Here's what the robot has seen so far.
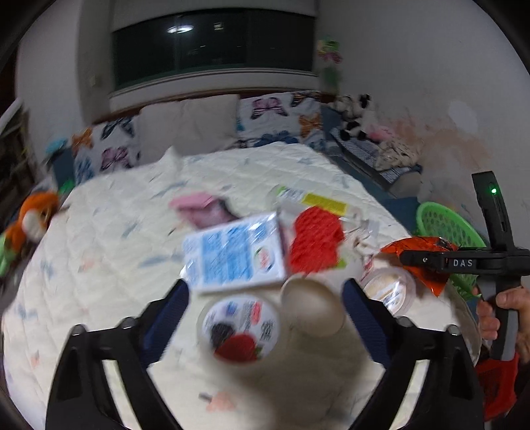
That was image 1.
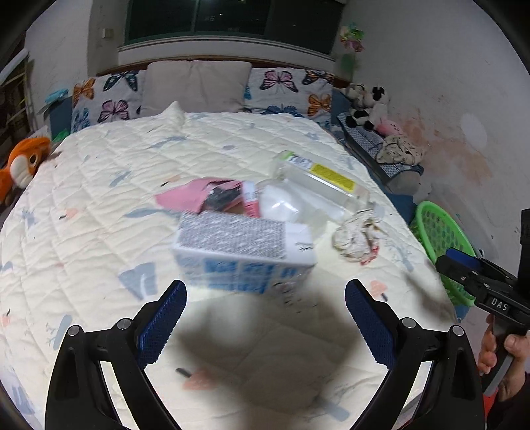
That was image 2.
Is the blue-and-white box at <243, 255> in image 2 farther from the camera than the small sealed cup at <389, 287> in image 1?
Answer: no
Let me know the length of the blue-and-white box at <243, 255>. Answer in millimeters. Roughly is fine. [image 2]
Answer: 103 mm
